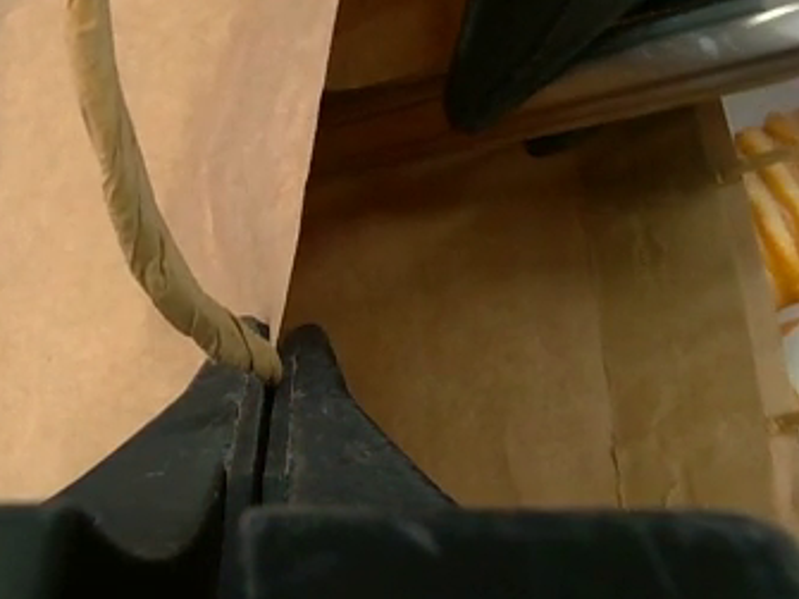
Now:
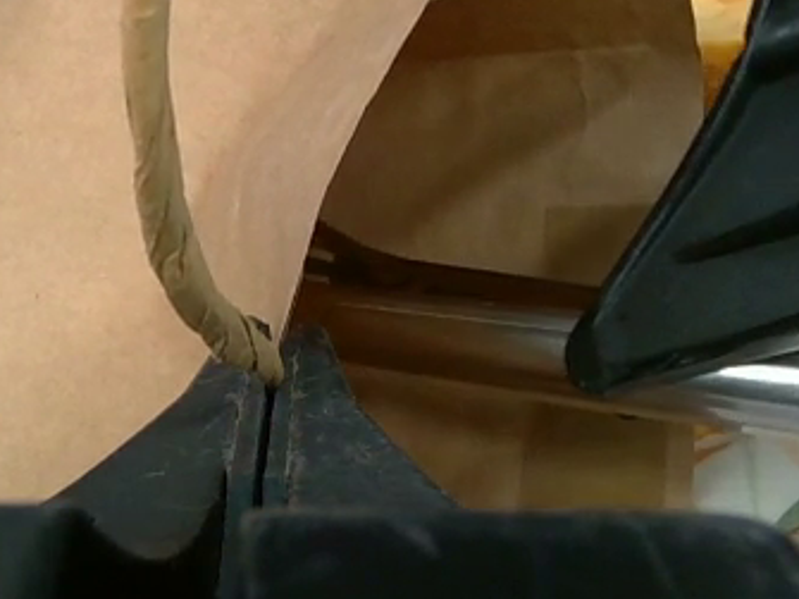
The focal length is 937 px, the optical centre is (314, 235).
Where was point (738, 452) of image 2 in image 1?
out of view
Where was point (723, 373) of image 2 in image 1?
moved
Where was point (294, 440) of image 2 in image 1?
on the gripper
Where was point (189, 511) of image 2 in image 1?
on the gripper
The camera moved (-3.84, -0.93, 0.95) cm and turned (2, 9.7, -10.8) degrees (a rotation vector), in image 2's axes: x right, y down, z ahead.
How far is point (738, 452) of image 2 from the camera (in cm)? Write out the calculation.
Same point in image 1: out of view, so can't triangulate
Depth ≈ 30.9 cm
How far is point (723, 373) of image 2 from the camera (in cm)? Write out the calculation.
Same point in image 1: it moved, so can't triangulate
Depth ≈ 19.5 cm
